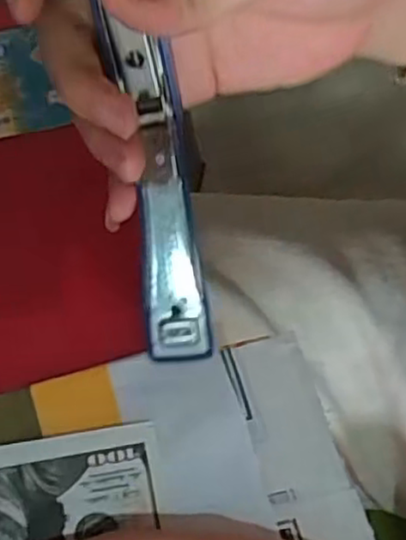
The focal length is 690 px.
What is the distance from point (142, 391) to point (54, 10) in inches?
5.12

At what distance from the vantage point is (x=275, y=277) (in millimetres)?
373

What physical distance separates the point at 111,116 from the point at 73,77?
1.8 centimetres

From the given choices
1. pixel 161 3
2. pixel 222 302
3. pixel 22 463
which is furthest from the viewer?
pixel 222 302

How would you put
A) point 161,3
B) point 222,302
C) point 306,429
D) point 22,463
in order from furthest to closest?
point 222,302 > point 306,429 > point 22,463 > point 161,3

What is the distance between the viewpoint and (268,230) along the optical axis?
39.1 centimetres

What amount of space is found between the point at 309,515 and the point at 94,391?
87 mm

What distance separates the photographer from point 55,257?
0.28 m

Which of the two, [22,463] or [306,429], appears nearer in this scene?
[22,463]

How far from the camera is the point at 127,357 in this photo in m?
0.26

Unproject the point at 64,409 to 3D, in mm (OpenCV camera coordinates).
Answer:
(-49, 50, 241)

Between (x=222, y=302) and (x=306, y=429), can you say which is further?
(x=222, y=302)

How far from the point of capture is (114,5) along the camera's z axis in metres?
0.19

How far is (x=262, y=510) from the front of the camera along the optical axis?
237mm

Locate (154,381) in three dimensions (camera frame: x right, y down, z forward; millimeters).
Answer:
(-17, 40, 247)

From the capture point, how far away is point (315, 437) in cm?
25.3

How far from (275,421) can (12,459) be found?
0.10 meters

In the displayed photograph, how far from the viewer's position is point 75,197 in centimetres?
28.8

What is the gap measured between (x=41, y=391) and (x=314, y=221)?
0.705 ft

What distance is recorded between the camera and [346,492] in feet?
0.81

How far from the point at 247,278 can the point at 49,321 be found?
13.5 centimetres

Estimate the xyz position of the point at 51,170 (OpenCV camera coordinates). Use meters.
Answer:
(-0.065, -0.043, 0.294)

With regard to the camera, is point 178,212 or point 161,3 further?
point 178,212
